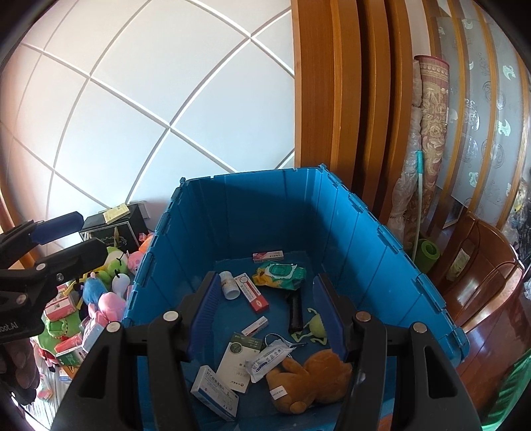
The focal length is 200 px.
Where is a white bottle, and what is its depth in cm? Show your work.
Pixel: (229, 285)
Edges: (224, 271), (234, 299)
Span in the image = sqrt((234 - 224)^2 + (299 - 271)^2) = 30 px
Real span: about 8.8 cm
Depth = focal length * real span / span in the image = 200 * 8.8 / 30 = 58.7 cm
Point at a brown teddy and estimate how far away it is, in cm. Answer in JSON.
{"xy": [309, 378], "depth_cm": 29.1}
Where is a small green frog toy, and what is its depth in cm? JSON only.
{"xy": [315, 327], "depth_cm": 44.3}
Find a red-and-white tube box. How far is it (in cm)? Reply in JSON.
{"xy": [252, 292], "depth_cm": 55.4}
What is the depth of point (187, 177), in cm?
72.1
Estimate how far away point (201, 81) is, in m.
0.54
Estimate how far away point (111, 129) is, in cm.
52.5
